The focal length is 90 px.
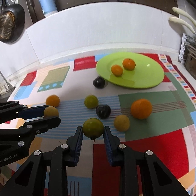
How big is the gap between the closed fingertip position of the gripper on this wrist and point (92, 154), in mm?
47

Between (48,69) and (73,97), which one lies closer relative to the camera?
(73,97)

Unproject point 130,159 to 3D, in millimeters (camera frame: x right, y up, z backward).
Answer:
(25, -45, -55)

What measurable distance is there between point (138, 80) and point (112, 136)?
18.8 cm

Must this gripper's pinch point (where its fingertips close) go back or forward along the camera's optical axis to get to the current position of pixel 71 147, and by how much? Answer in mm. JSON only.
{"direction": "back", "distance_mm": 57}

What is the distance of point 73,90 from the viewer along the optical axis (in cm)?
24.6

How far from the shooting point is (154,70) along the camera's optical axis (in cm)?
24.5

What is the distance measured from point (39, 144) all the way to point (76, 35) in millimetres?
376

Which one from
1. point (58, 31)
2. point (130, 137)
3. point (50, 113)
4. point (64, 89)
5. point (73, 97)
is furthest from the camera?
point (58, 31)

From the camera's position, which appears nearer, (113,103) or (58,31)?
(113,103)

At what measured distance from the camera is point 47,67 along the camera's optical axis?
1.204 feet

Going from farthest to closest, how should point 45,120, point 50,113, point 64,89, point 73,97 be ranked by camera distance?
point 64,89 > point 73,97 > point 50,113 > point 45,120

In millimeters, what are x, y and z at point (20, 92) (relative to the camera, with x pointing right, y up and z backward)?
(-339, 33, -299)

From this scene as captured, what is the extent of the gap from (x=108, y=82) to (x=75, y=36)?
0.776 ft

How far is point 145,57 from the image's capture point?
29.4 centimetres

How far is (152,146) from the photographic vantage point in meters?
0.122

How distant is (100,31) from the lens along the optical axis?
291mm

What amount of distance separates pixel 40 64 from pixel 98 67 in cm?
29.8

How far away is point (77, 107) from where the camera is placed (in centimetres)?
20.3

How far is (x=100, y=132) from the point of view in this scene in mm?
102

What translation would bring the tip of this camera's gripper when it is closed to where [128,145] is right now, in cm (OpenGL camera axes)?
(5.8, -3.3, -0.6)

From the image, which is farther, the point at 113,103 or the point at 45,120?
the point at 113,103

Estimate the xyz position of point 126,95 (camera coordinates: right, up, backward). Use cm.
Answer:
(6.7, 0.6, -20.7)

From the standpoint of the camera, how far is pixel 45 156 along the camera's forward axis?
2.24 inches

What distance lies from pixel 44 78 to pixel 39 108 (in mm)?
256

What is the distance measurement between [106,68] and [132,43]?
0.607 ft

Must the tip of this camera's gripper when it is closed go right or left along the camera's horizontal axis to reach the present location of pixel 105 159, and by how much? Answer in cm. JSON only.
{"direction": "right", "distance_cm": 1.8}
